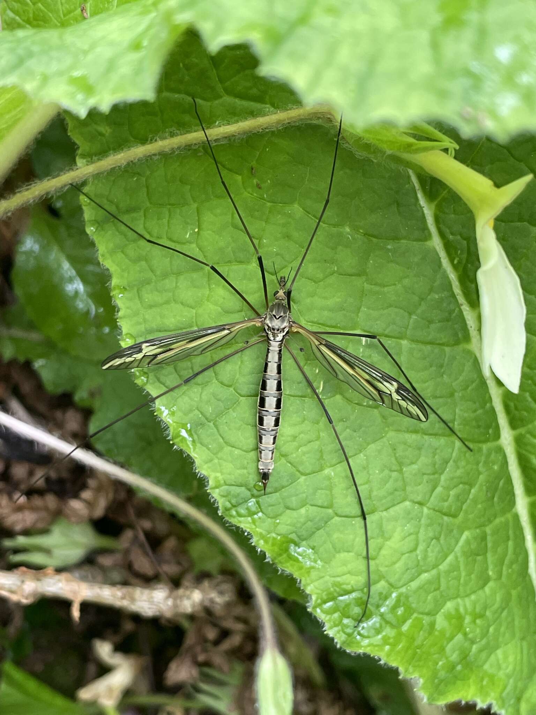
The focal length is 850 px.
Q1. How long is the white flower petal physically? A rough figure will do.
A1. 0.02 metres

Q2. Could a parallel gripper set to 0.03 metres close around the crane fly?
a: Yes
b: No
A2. b

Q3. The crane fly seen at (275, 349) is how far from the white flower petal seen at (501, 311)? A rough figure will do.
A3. 0.03 metres

